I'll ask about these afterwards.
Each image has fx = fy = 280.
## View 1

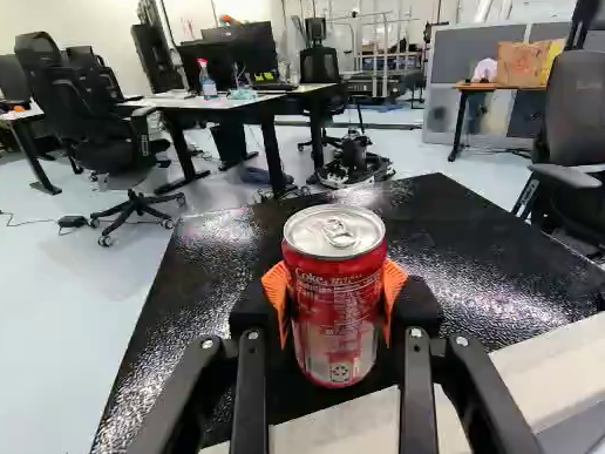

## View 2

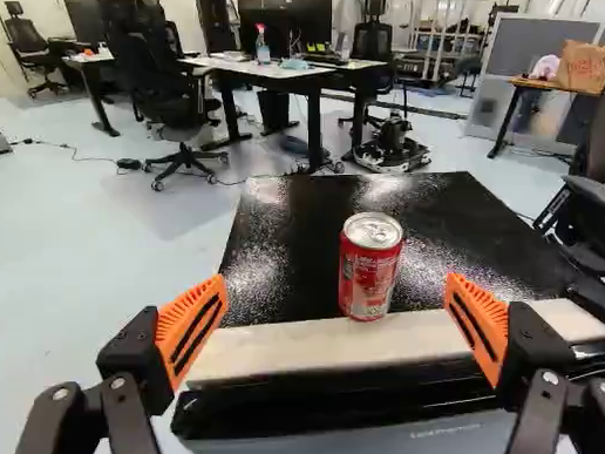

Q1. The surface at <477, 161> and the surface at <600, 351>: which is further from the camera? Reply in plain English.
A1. The surface at <477, 161> lies farther out.

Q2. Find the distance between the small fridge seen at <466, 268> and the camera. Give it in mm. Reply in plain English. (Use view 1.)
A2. Close to 285 millimeters.

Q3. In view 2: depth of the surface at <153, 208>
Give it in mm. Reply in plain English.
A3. Approximately 1982 millimeters.

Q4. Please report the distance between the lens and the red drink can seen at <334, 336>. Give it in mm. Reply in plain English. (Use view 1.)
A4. 157 millimeters, roughly.

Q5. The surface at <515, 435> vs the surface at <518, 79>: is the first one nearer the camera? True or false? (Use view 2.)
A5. true

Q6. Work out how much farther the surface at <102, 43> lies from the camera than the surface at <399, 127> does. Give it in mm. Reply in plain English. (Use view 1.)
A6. That's about 823 millimeters.

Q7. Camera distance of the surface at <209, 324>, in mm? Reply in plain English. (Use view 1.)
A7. It's 265 millimeters away.

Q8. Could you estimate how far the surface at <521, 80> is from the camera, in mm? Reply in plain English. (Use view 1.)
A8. Roughly 2046 millimeters.

